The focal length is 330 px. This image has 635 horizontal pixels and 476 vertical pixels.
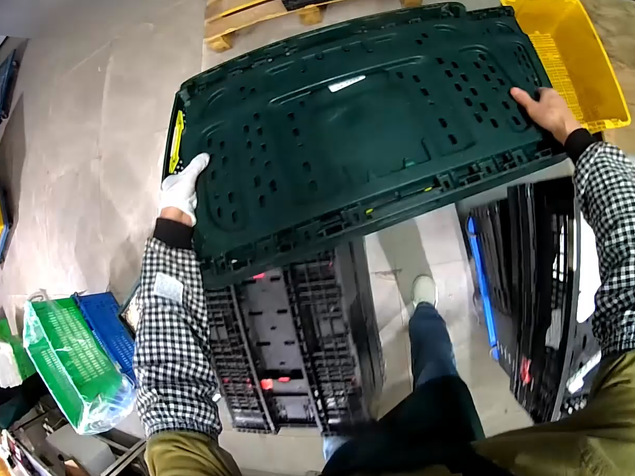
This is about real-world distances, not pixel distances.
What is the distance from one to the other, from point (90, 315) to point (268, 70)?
5.356 feet

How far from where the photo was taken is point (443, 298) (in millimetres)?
1238

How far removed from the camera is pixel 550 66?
3.348ft

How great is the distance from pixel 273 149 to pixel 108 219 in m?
1.61

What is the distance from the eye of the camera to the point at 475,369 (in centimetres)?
124.3

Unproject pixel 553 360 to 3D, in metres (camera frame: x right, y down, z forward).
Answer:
(0.492, 0.278, 0.525)

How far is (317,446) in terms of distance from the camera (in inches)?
47.71

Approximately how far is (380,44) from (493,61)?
0.21 meters

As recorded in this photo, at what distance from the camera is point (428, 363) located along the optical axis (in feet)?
2.30

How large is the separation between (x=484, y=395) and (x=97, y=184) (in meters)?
2.41

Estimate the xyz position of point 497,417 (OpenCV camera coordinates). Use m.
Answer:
(0.831, 0.904, 1.225)

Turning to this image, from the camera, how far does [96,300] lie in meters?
1.53

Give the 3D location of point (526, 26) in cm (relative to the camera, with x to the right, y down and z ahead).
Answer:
(84.9, -91.7, 94.2)

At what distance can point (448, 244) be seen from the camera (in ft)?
3.96

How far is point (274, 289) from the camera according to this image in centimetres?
74.1

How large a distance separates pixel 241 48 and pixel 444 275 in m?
1.45

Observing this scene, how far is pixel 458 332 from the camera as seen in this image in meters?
1.24
